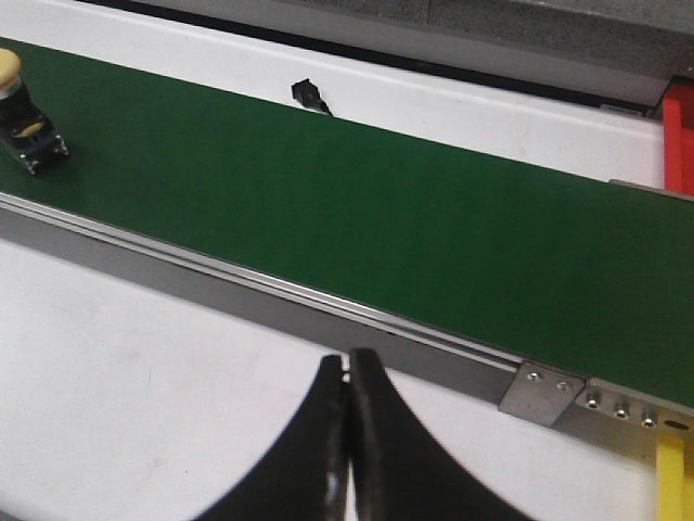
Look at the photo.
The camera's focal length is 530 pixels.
**Question:** Of the two, the surface at (388, 500) and the surface at (364, 238), which one is farther back? Tell me briefly.
**Answer:** The surface at (364, 238), by depth.

**Question:** Could you estimate how far the surface at (37, 216) is from the camera, in millimeters? Roughly is fine. Answer in a sentence.
**Answer:** The depth is 368mm.

**Question:** Range to the surface at (290, 346), in millimeters? Roughly is fine. Tell me briefly.
**Answer:** Somewhere near 373mm.

**Question:** the surface at (367, 66) further from lens than the surface at (43, 88)
**Answer:** Yes.

**Question:** How far into the scene is the surface at (688, 65), counting from the camera, in millimeters? Roughly is fine. Answer in a sentence.
**Answer:** The surface at (688, 65) sits about 452mm away.

**Question:** what's the real distance the surface at (388, 500) to the surface at (43, 88)
Use millimeters. Roughly is fine. Tell me briefly.
**Answer:** Around 472mm.

